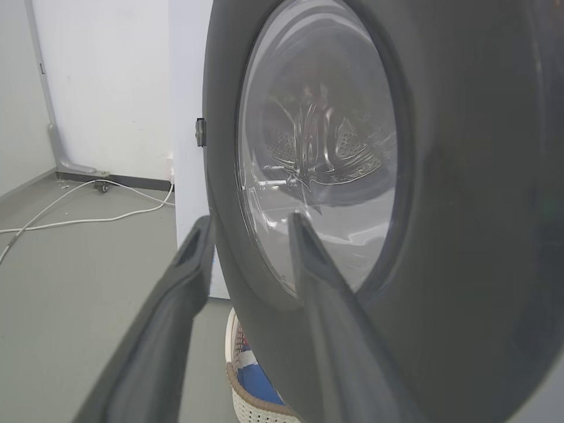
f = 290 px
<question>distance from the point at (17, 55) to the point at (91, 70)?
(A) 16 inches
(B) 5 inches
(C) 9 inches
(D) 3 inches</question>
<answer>C</answer>
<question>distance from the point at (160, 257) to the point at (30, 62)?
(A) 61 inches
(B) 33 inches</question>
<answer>B</answer>
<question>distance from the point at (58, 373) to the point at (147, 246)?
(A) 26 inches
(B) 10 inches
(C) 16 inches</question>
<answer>C</answer>
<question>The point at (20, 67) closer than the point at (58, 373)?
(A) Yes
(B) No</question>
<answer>B</answer>
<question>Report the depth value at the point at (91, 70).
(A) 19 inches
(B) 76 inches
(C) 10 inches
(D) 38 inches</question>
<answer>D</answer>
